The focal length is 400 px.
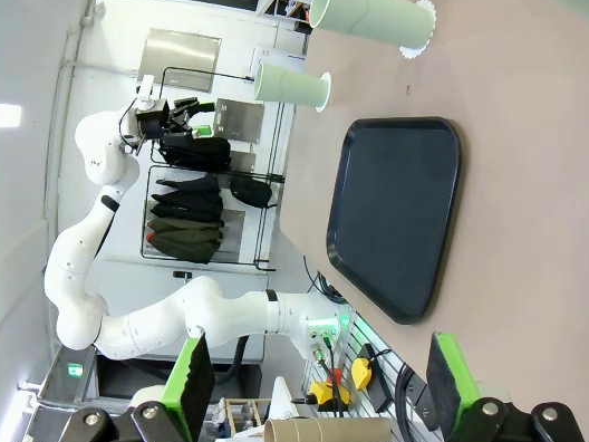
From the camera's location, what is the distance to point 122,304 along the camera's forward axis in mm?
4204

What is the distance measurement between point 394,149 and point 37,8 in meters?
3.547

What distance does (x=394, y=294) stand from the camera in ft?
1.764

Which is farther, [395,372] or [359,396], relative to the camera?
[359,396]

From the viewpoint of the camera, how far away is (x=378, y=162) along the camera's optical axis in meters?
0.624

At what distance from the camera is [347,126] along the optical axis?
2.493 ft

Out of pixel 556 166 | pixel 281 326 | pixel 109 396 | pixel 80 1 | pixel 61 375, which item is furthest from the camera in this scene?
pixel 109 396

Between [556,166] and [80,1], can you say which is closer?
[556,166]

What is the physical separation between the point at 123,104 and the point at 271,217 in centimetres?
206.2

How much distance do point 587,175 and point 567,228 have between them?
48 mm

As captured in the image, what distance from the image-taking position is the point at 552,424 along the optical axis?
0.090 metres

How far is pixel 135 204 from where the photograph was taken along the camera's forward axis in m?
4.118

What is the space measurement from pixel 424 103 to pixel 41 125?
4001mm

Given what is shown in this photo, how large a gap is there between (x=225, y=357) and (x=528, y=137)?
456.7 cm

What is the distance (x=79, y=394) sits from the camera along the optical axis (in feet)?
13.388

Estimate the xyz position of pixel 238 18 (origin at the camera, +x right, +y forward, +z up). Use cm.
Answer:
(-62.5, 401.2, 220.1)

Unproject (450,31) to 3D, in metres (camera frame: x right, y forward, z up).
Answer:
(0.199, 0.461, 0.248)

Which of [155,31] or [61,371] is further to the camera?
[61,371]

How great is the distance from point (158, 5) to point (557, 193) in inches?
179.49

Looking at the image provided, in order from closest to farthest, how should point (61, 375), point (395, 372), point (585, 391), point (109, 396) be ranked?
point (585, 391)
point (395, 372)
point (61, 375)
point (109, 396)

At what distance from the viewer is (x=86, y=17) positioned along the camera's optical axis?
11.874 feet

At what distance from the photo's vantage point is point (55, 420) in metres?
3.139

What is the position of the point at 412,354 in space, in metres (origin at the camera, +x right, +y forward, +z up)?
(0.148, 0.479, -0.168)
